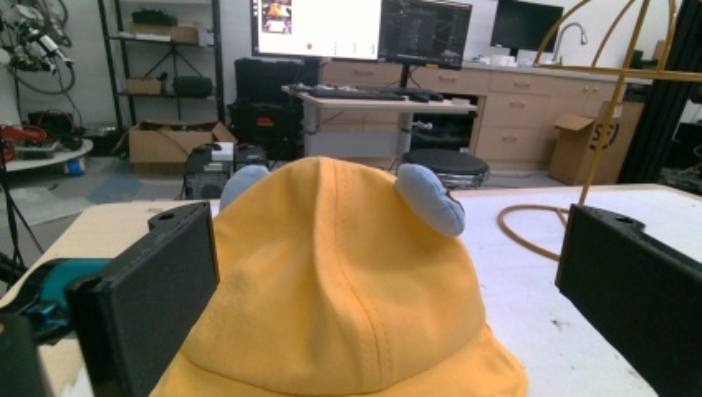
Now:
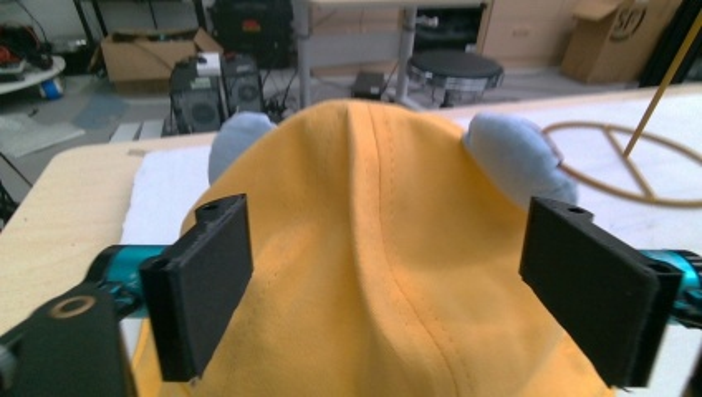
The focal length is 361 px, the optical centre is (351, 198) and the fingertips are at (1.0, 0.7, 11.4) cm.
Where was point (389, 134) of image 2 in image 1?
[345, 177]
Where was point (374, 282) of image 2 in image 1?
[325, 268]
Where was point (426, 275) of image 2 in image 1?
[365, 273]
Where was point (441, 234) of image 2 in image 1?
[379, 247]
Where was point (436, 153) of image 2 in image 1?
[377, 191]
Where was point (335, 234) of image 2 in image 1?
[304, 245]
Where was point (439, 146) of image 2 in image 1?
[380, 187]
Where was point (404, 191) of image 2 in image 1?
[354, 215]
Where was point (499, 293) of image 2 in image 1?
[419, 290]
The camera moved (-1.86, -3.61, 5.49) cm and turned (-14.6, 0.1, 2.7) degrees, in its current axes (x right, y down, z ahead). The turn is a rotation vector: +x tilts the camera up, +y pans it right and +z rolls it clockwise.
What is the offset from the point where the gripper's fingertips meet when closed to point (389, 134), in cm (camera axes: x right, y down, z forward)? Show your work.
Same point in image 1: (345, 177)
Lens distortion: small
Without the rotation = (345, 177) rotated by (14.6, -0.1, -2.7) degrees = (341, 82)
Shift in y = 82 - 134 = -52 px
Pixels from centre = 82 - 198 = -116 px
Depth = (focal length * move down - pixels from centre * move ahead) / shift = (361 * (-3.61) - (-116) * 5.49) / (-52) = (-1303.21 - (-636.84)) / (-52) = -666.37 / (-52) = 12.8 cm
Right of the camera = (x - centre x) * depth / focal length = (389 - 351) * 12.8 / 361 = 1.3 cm
Down from the camera = (y - centre y) * depth / focal length = (134 - 198) * 12.8 / 361 = -2.3 cm
From the fingertips = (right, down, depth) - fingertips = (1.3, -2.3, 12.8) - (1.0, 0.7, 11.4) = (0.3, -3.0, 1.4) cm
Is that point where the fingertips would close? no
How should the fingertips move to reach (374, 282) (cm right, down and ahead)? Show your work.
Same point in image 1: (325, 268)
Lens distortion: small
Without the rotation = (325, 268) rotated by (14.6, -0.1, -2.7) degrees = (326, 176)
Shift in y = 176 - 282 = -106 px
Pixels from centre = 176 - 198 = -22 px
Depth = (focal length * move down - pixels from centre * move ahead) / shift = (361 * (-3.61) - (-22) * 5.49) / (-106) = (-1303.21 - (-120.78)) / (-106) = -1182.43 / (-106) = 11.2 cm
Right of the camera = (x - centre x) * depth / focal length = (374 - 351) * 11.2 / 361 = 0.7 cm
Down from the camera = (y - centre y) * depth / focal length = (282 - 198) * 11.2 / 361 = 2.6 cm
From the fingertips = (right, down, depth) - fingertips = (0.7, 2.6, 11.2) - (1.0, 0.7, 11.4) = (-0.3, 1.9, -0.2) cm
Is that point where the fingertips would close? maybe
